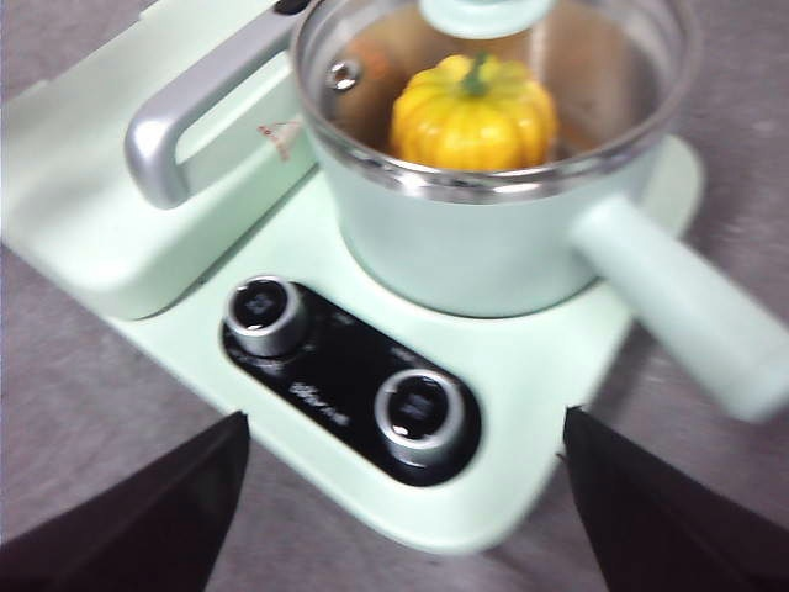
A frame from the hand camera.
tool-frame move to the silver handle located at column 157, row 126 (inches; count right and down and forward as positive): [-4.3, -2.1, 6.0]
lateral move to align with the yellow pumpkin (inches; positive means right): 1.3
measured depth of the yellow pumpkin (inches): 10.1
